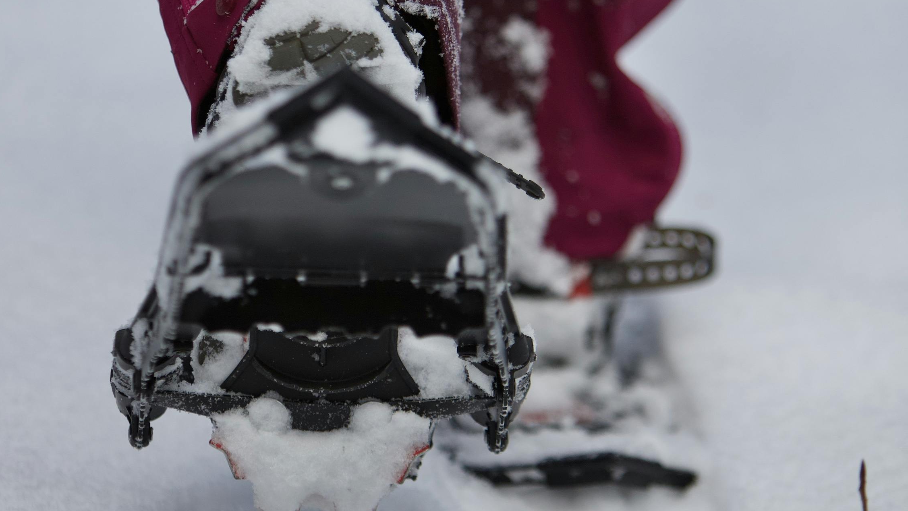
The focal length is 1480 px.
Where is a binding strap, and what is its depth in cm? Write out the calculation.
Location: (658, 262)
Endpoints: (575, 289), (716, 246)
Apparent size = sqrt((716 - 575)^2 + (289 - 246)^2) = 147 px
True size ≈ 11.2 cm
Distance = focal length * true size / apparent size = 1480 * 11.2 / 147 = 112.8 cm
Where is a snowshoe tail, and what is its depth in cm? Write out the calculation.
Location: (587, 472)
Endpoints: (463, 466), (693, 472)
Apparent size = sqrt((693 - 463)^2 + (472 - 466)^2) = 230 px
True size ≈ 14.3 cm
Distance = focal length * true size / apparent size = 1480 * 14.3 / 230 = 92.0 cm
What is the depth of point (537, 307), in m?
1.085
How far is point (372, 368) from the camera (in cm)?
70.3
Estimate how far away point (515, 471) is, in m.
0.908
